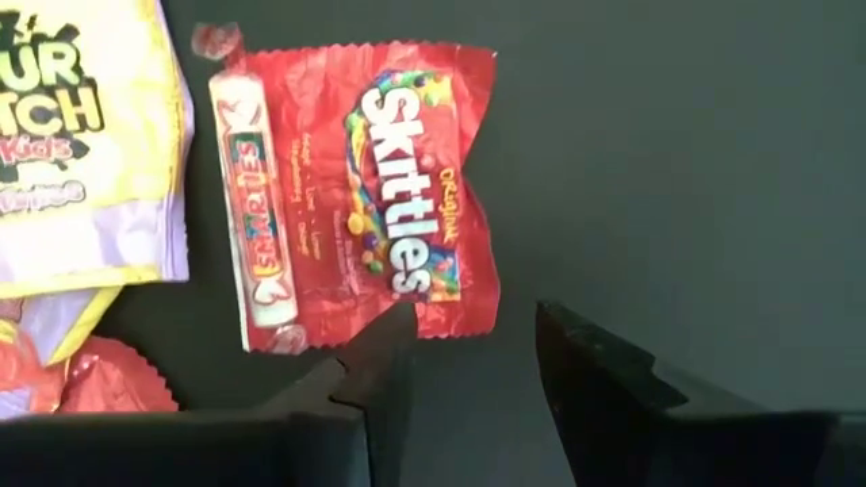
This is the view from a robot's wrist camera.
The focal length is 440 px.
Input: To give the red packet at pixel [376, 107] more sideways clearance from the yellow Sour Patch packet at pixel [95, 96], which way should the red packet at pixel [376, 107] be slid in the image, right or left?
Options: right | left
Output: right
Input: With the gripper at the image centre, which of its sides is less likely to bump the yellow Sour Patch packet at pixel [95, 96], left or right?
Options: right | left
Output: right
